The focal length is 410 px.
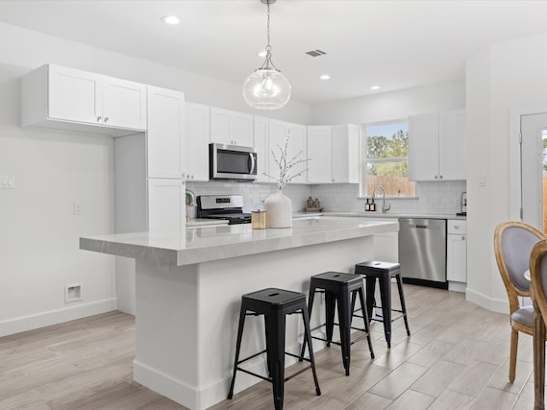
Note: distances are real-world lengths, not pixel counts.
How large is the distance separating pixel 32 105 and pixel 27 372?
2.18 m

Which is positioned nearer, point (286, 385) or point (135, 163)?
point (286, 385)

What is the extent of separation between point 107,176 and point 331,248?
2.51 meters

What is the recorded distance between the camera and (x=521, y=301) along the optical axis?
432 cm

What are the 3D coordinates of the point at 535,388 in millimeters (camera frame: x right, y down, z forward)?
(1342, 940, 2153)

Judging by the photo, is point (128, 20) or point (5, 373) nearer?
point (5, 373)

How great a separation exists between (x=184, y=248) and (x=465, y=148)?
4.49m

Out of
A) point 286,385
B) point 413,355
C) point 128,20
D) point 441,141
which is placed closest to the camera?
point 286,385

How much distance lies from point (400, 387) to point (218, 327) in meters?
1.17

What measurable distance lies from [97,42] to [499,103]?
4113 mm

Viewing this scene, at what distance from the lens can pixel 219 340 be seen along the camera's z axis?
2.41m

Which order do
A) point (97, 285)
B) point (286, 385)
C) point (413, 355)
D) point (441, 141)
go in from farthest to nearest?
point (441, 141) → point (97, 285) → point (413, 355) → point (286, 385)

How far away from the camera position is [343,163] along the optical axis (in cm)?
647

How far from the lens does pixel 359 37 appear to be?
4.09 metres

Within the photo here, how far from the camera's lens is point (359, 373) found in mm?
2749

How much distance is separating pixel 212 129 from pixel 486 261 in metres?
3.40

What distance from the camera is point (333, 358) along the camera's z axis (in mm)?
3006

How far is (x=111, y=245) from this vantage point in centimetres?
223

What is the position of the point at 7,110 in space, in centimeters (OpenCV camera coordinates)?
(-235, -83, 359)

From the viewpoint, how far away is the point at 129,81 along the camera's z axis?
162 inches

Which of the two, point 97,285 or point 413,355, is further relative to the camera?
point 97,285

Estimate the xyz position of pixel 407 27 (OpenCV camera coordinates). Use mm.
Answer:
(1229, -1638, 3844)

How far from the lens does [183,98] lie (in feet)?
14.6
